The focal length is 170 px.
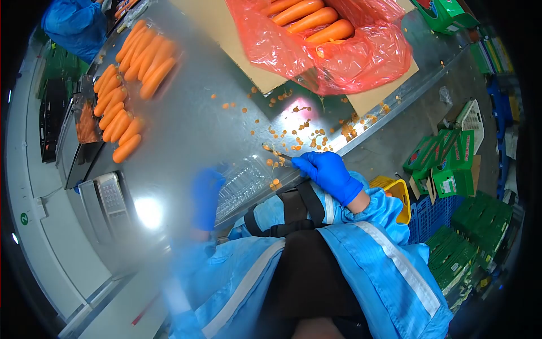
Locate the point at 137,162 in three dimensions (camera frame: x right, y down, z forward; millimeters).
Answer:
(-487, -12, 532)

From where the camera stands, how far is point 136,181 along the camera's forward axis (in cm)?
55.1

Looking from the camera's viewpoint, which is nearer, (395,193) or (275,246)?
(275,246)

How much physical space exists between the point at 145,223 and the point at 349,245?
74.1 centimetres

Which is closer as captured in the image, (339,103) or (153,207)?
(339,103)

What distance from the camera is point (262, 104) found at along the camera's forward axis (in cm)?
45.5

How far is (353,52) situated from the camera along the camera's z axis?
230mm

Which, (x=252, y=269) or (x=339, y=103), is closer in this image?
(x=252, y=269)

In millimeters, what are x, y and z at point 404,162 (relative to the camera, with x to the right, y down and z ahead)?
(1163, -27, 1114)

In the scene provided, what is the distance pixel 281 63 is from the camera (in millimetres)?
249

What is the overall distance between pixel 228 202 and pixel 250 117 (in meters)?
0.25

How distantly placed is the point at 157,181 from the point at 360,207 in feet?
2.02

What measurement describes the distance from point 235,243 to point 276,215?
12.7 centimetres

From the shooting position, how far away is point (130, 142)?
476 millimetres

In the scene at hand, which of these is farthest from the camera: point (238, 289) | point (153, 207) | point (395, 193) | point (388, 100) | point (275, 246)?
point (395, 193)

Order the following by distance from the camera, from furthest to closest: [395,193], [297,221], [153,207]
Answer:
[395,193]
[153,207]
[297,221]

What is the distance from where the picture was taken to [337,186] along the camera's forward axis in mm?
319

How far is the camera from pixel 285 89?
437 mm

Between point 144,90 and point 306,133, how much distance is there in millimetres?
534

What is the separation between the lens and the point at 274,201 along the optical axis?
40.6 cm

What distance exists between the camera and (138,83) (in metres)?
0.48

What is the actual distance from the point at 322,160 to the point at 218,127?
0.30 meters

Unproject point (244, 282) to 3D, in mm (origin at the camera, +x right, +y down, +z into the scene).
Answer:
(-25, 143, 178)
